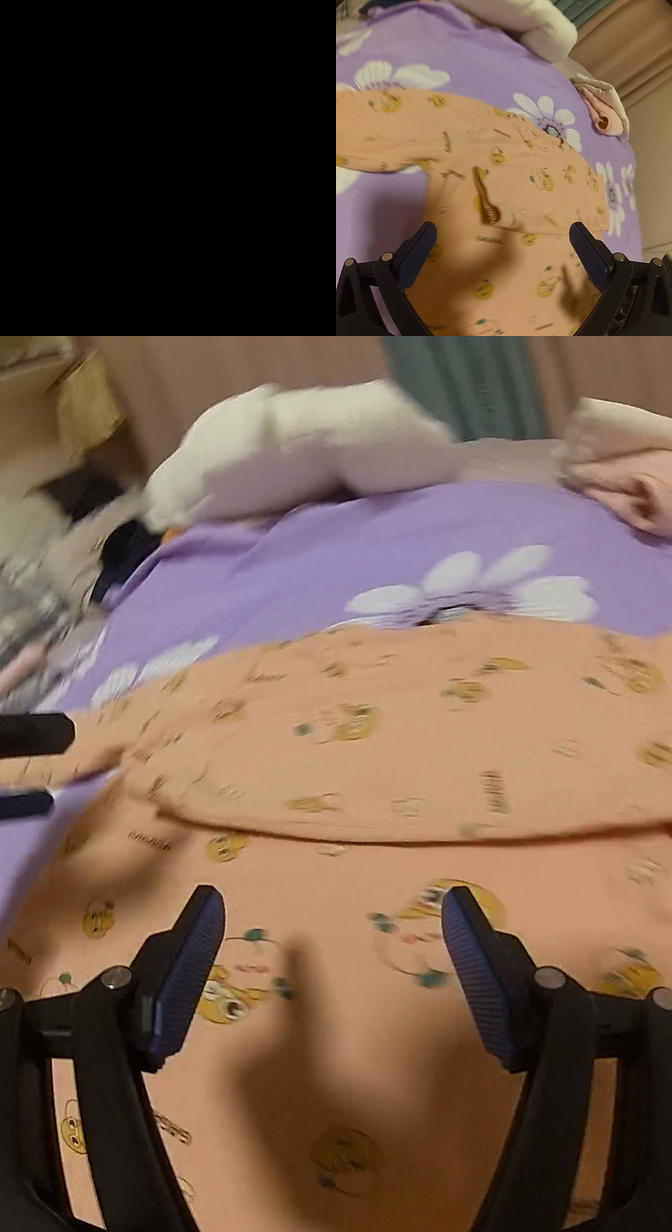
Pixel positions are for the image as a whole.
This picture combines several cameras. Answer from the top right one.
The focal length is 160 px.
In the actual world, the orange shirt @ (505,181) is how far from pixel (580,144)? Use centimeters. 31.0 cm
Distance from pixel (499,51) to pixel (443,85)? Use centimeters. 21.5 cm
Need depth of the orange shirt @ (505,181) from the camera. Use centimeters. 19.2 cm
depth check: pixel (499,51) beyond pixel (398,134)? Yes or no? yes
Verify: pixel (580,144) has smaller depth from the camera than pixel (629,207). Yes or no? yes
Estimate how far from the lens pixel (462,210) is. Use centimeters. 15.3 cm
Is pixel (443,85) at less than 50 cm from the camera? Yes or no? yes
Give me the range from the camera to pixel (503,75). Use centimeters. 33.4 cm
